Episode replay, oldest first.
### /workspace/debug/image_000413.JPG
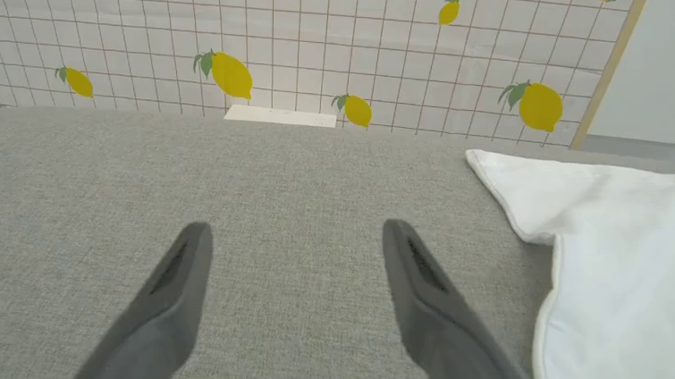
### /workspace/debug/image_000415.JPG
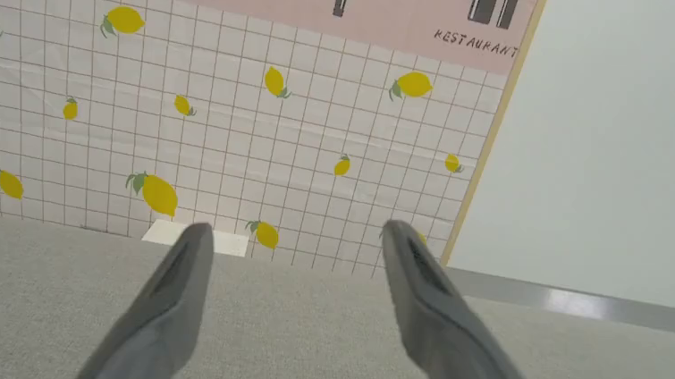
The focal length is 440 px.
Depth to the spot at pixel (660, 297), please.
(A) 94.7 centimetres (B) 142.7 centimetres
(B) 142.7 centimetres
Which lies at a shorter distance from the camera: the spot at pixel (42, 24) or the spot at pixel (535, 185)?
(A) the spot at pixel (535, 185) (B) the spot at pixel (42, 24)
(B) the spot at pixel (42, 24)
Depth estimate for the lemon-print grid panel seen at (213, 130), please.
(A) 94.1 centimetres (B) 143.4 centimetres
(A) 94.1 centimetres
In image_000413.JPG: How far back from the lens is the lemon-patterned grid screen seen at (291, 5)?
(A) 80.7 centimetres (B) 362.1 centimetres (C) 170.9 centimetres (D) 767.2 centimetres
(A) 80.7 centimetres
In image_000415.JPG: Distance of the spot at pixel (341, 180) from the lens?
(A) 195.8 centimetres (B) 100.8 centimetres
(B) 100.8 centimetres
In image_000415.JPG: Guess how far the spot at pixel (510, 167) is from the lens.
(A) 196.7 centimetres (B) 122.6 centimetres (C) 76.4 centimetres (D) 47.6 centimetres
(B) 122.6 centimetres
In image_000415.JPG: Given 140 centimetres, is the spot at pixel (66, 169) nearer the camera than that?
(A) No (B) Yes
(B) Yes
